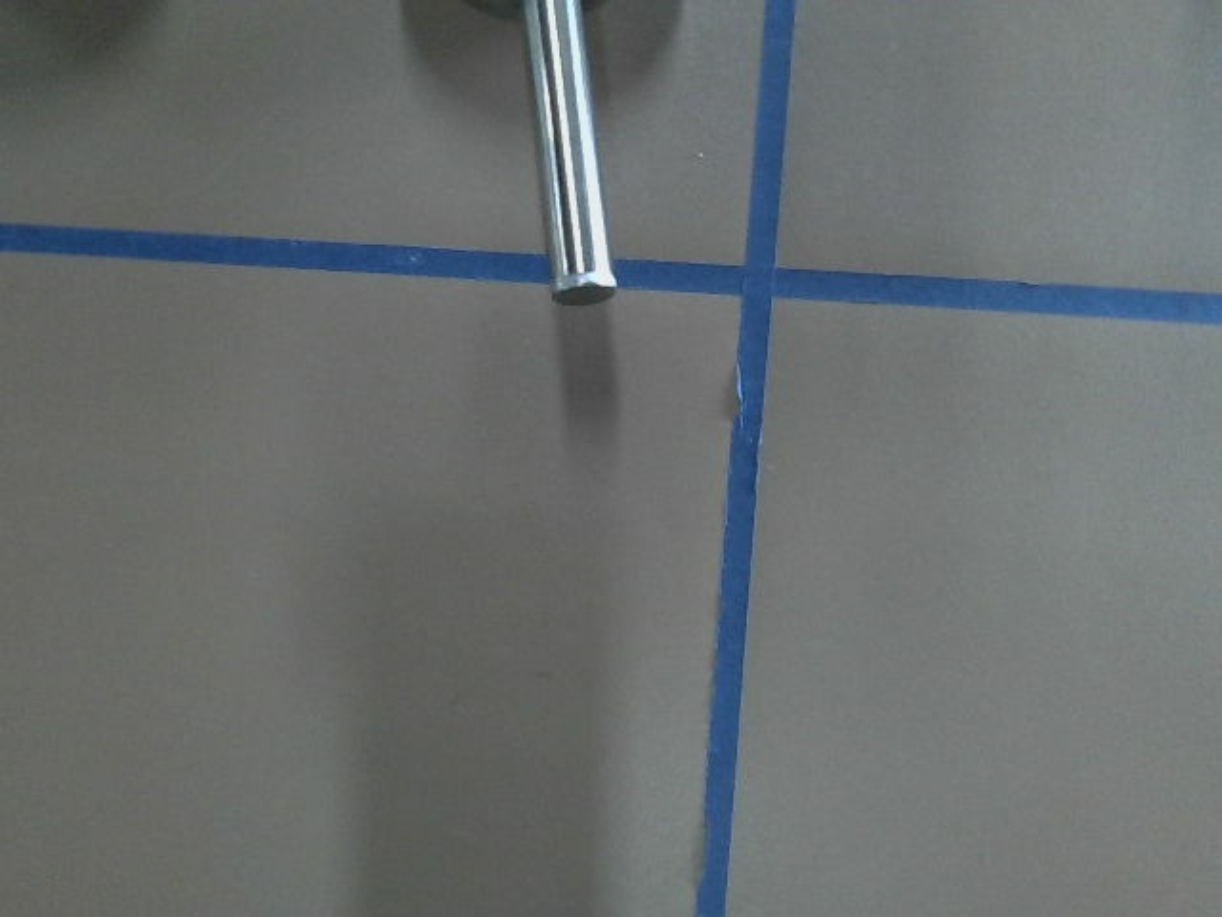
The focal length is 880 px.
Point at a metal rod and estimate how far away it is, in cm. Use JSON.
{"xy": [583, 277], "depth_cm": 24.2}
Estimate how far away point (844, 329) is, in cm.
29.6
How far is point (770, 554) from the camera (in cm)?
29.8
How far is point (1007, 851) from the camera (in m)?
0.293
